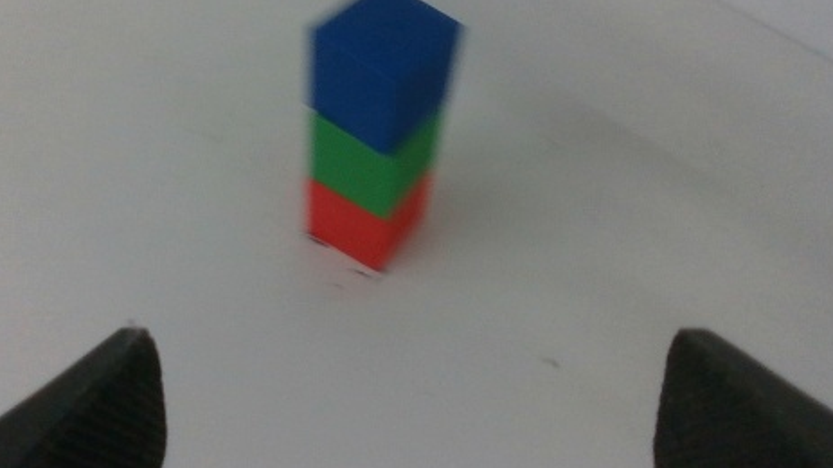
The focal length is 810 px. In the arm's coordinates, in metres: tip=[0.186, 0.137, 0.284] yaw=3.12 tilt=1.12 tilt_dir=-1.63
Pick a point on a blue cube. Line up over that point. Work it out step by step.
Blue cube: pixel (385, 42)
Going straight down, the gripper lands: below the picture
Offset right in the picture: about 0.011 m
Offset up in the picture: about 0.233 m
Picture right, in the arm's axes = (cos(yaw), sin(yaw)) = (cos(3.12), sin(3.12)) = (-1.000, 0.022)
Picture up, in the arm's axes = (-sin(yaw), cos(yaw)) = (-0.022, -1.000)
Move = offset right * picture right + offset up * picture up = 0.011 * (-1.000, 0.022) + 0.233 * (-0.022, -1.000) = (-0.016, -0.233) m
Goal = tip + move = (0.186, 0.137) + (-0.016, -0.233) = (0.170, -0.096) m
Length of the move = sqrt((-0.016)^2 + (-0.233)^2) = 0.234 m
Lined up already (within 0.02 m)? 0.234 >= 0.02, so no
